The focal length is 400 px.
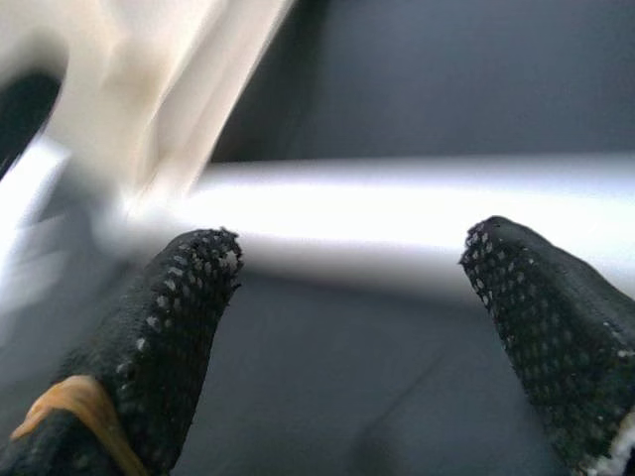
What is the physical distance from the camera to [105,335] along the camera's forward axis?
0.061 m

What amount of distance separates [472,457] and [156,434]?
0.126 meters

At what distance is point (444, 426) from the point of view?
0.505 ft

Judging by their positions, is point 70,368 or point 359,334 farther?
point 359,334

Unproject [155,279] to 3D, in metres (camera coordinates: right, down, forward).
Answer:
(-0.029, 0.008, 0.071)

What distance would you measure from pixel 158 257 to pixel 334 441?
0.413 feet

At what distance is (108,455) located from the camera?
5.4 cm

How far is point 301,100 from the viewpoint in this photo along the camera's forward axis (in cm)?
32.7

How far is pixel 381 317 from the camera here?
0.620ft

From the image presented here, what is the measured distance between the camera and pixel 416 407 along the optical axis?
16.2cm

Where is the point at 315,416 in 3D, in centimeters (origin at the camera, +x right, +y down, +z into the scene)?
(-0.2, 8.0, 17.8)

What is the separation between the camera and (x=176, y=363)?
0.066m

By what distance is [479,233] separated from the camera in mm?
93

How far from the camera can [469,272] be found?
3.90 inches

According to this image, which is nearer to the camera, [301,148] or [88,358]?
[88,358]

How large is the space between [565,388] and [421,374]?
10.8 centimetres

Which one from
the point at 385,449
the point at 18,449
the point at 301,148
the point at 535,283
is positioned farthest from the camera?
the point at 301,148

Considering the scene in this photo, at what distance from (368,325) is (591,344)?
13.4cm

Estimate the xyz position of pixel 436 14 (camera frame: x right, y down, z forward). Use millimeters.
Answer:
(95, -178, 327)

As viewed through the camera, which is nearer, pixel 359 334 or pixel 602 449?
pixel 602 449

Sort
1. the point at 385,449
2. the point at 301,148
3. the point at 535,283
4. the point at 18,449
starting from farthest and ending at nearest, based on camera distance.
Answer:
1. the point at 301,148
2. the point at 385,449
3. the point at 535,283
4. the point at 18,449

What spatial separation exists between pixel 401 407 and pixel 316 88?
25.5 cm

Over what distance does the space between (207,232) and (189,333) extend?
36 millimetres
